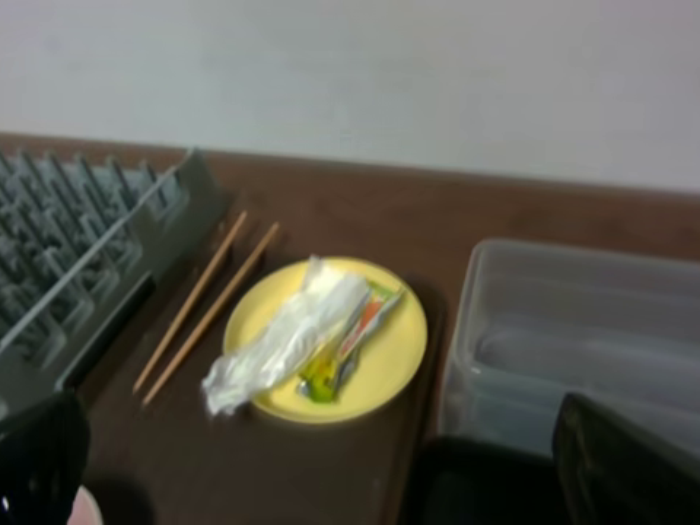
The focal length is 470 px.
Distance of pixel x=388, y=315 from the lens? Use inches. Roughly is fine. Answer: 18
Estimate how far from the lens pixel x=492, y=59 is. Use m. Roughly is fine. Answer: 0.53
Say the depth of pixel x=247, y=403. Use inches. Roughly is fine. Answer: 16
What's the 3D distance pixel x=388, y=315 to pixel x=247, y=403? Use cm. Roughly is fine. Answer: 15
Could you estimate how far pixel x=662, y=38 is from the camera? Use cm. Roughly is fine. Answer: 47
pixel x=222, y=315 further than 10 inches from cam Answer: Yes
